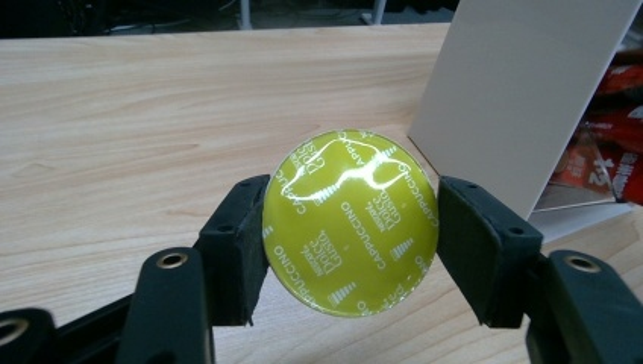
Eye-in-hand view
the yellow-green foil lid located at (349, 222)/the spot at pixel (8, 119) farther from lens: the spot at pixel (8, 119)
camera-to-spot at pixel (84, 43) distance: 31.3 cm
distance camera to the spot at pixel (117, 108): 26.1 cm
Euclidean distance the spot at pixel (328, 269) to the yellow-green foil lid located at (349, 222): 1.3 cm
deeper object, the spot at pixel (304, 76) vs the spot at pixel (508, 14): the spot at pixel (304, 76)
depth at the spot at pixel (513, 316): 7.1 cm
